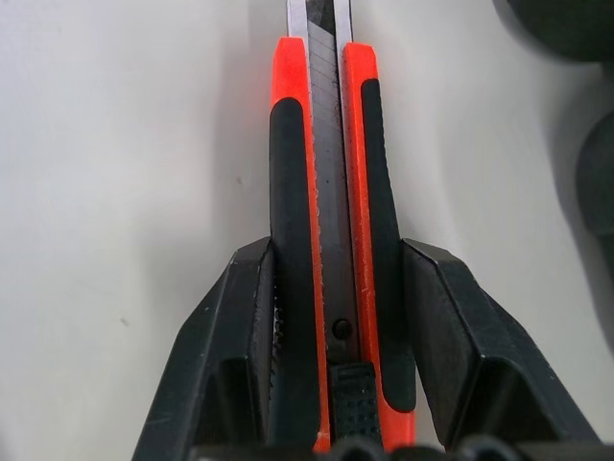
- what is distance of pixel 181,74 to the camera
- Close to 0.102 m.
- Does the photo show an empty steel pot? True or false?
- false
- the depth at the knife?
- 0.097 m or so.
